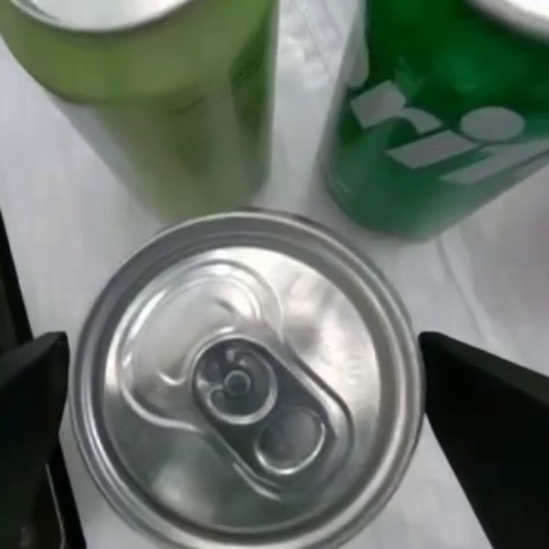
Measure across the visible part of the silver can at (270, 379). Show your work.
Physical span ≈ 5.9 cm
Edge pixels: (70, 379), (421, 379)
Span in pixels = 421 − 70 = 351 px
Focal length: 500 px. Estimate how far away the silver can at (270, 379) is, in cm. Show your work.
Distance from the camera = focal length × physical span / span in pixels = 500 × 5.9 / 351 = 8.4 cm
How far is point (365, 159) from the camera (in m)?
0.149
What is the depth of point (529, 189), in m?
0.205
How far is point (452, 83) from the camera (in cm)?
9.6
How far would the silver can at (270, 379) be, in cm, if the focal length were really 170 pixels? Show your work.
Distance from the camera = focal length × physical span / span in pixels = 170 × 5.9 / 351 = 2.9 cm
